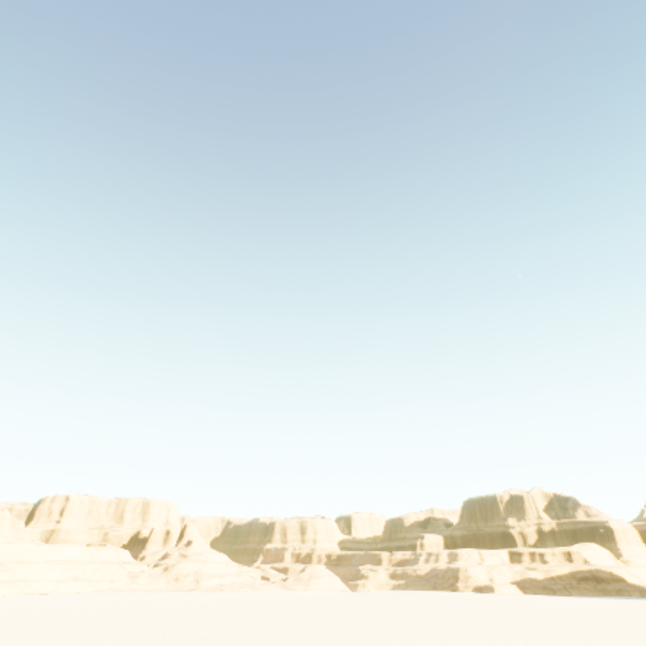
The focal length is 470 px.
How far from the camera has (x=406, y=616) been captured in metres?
48.1

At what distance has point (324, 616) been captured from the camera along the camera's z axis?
4640 cm

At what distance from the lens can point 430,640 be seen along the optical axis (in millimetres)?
31277

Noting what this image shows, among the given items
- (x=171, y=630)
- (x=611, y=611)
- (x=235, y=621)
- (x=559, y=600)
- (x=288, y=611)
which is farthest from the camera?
(x=559, y=600)

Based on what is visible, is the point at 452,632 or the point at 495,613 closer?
the point at 452,632

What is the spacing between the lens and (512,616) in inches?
1985

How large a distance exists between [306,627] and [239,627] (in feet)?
17.9

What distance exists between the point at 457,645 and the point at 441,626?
11.6 meters

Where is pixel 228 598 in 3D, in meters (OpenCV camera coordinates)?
(-15.31, 43.61, 69.20)

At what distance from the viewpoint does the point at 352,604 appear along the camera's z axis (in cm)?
6311

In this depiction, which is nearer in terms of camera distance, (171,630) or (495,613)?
(171,630)

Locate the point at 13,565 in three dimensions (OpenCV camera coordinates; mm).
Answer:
(-52053, 40953, 70541)

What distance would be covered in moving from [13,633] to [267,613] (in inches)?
1030

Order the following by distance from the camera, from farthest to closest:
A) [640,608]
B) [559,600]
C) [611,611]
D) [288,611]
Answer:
1. [559,600]
2. [640,608]
3. [611,611]
4. [288,611]

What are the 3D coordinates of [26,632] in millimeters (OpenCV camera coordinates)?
(-21705, 22719, 30533)

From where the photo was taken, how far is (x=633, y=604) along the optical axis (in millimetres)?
70229

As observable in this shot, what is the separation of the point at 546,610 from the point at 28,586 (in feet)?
251

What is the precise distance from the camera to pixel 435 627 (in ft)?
127

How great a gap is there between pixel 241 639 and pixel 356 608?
102 feet

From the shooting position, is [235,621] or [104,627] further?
[235,621]

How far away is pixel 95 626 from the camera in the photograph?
34554 mm

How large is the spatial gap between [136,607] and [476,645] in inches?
1646

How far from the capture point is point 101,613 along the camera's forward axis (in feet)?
147
